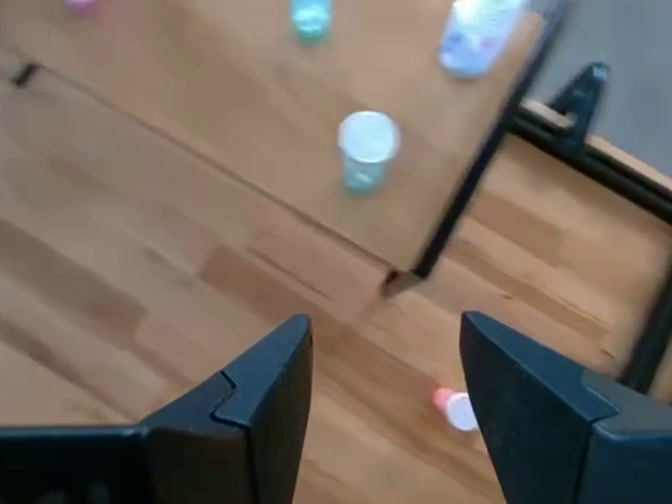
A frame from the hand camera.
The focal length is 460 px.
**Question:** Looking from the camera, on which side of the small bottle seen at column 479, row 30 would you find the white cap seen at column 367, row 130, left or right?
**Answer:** Left.

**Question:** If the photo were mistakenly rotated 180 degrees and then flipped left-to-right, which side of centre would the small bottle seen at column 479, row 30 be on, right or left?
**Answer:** Right.

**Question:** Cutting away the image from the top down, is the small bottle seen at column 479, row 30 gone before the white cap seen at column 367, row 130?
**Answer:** Yes.

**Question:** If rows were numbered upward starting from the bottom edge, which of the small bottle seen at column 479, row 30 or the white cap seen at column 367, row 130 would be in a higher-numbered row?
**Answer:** The small bottle.

